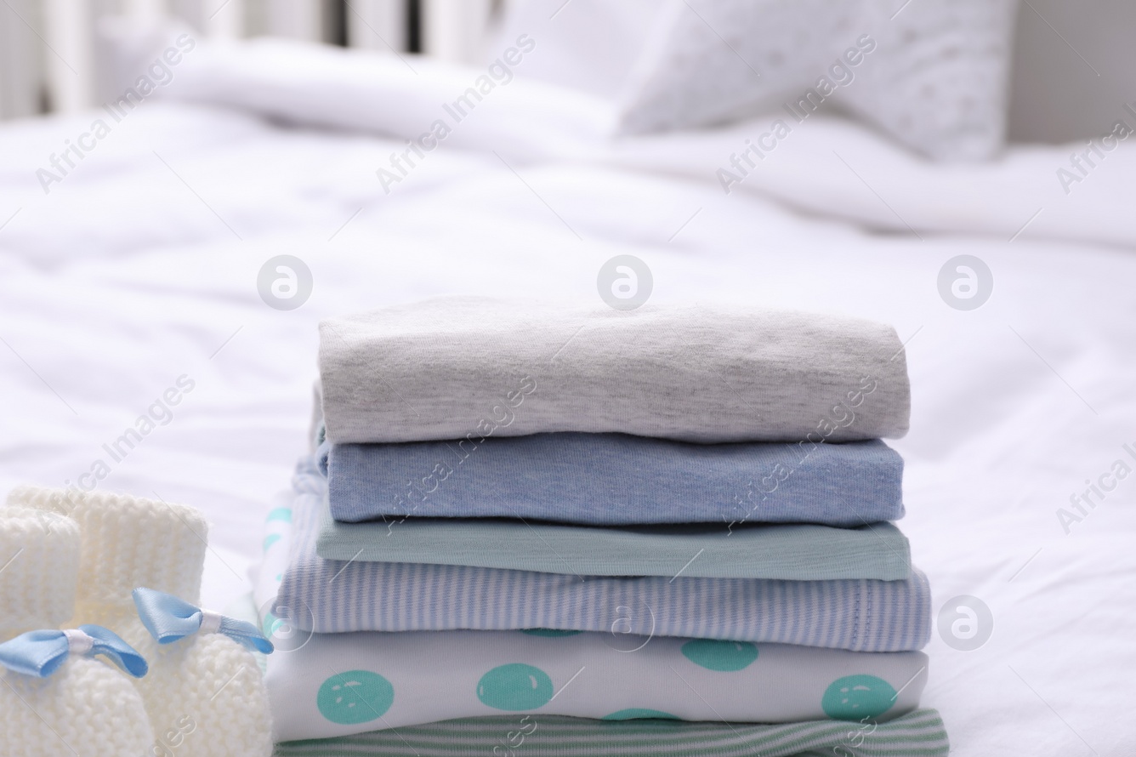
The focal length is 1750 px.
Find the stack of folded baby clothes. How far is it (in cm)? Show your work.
Pixel: (598, 547)
Edge pixels: (265, 558), (902, 537)
Size in pixels = sqrt((902 - 265)**2 + (558 - 537)**2) = 637 px
True size ~ 17.8 cm
Distance = focal length * true size / size in pixels = 1750 * 17.8 / 637 = 48.9 cm
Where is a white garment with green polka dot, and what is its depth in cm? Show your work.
Pixel: (571, 680)
Edge pixels: (267, 680), (925, 680)
Size in pixels = 925 - 267 = 658 px
True size ~ 18.6 cm
Distance = focal length * true size / size in pixels = 1750 * 18.6 / 658 = 49.5 cm
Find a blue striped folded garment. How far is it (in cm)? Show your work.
Pixel: (580, 599)
Edge pixels: (269, 577), (928, 621)
Size in pixels = sqrt((928 - 269)**2 + (621 - 577)**2) = 660 px
True size ~ 18.4 cm
Distance = focal length * true size / size in pixels = 1750 * 18.4 / 660 = 48.8 cm
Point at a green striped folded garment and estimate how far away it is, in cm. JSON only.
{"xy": [600, 748], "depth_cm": 49.4}
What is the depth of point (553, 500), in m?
0.483
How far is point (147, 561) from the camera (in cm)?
49.8
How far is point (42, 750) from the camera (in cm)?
45.1
